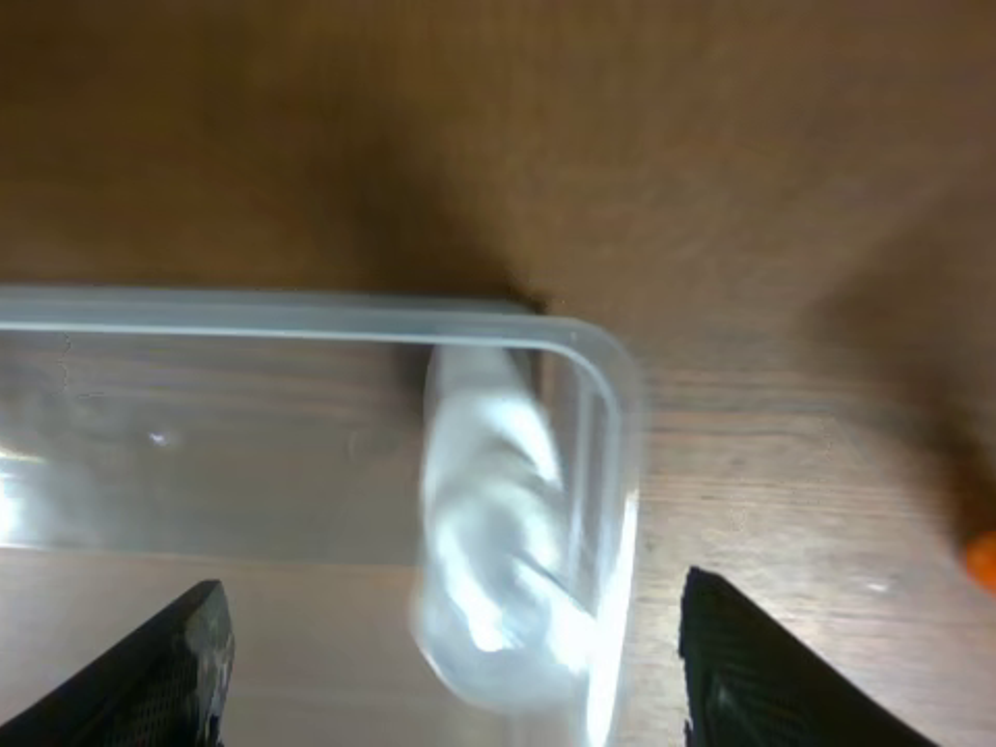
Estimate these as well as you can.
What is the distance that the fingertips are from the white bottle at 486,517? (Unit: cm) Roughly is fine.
About 5 centimetres.
